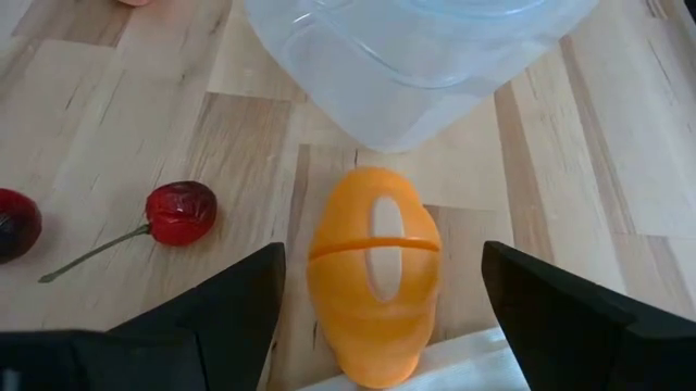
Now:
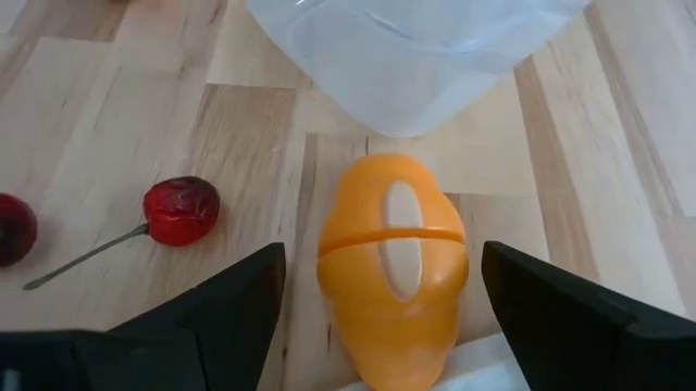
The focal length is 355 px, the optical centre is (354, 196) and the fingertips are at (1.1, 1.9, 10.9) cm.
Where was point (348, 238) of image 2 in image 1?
[337, 245]
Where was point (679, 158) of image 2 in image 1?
[635, 181]
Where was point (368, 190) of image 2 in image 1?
[356, 202]
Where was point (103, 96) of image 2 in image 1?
[106, 99]
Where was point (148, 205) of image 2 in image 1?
[150, 207]
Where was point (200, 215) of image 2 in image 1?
[199, 218]
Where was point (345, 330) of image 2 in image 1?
[330, 328]
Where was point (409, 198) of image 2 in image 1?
[393, 210]
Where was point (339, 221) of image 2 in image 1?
[330, 228]
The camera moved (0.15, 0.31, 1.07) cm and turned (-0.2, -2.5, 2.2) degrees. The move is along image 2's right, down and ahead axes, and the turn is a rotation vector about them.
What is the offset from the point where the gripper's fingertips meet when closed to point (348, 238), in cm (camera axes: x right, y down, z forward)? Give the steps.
Match in image 1: (337, 245)
Lens distortion: small
Without the rotation = (337, 245) rotated by (0.2, 2.5, -2.2) degrees = (354, 244)
Shift in x = 354 - 348 = 6 px, too small to triangulate
Depth ≈ 9.2 cm
Right of the camera = (x - centre x) · depth / focal length = (348 - 354) · 9.2 / 355 = -0.2 cm
Down from the camera = (y - centre y) · depth / focal length = (238 - 196) · 9.2 / 355 = 1.1 cm
From the fingertips = (right, down, depth) - fingertips = (-0.2, 1.1, 9.2) - (1.1, 1.9, 10.9) = (-1.3, -0.8, -1.7) cm
Between the fingers? maybe
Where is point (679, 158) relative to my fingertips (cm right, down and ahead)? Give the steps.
Match in image 1: (635, 181)
Lens distortion: small
Without the rotation = (635, 181) rotated by (0.2, 2.5, -2.2) degrees = (660, 168)
Shift in x = 660 - 679 = -19 px
Pixels from centre = 660 - 354 = 306 px
Depth = (focal length · move right - pixels from centre · move ahead) / shift = (355 · 0.15 - 306 · 1.07) / (-19) = (53.25 - 327.42) / (-19) = -274.17 / (-19) = 14.4 cm
Right of the camera = (x - centre x) · depth / focal length = (679 - 354) · 14.4 / 355 = 13.2 cm
Down from the camera = (y - centre y) · depth / focal length = (158 - 196) · 14.4 / 355 = -1.5 cm
From the fingertips = (right, down, depth) - fingertips = (13.2, -1.5, 14.4) - (1.1, 1.9, 10.9) = (12.1, -3.4, 3.5) cm
Between the fingers? no
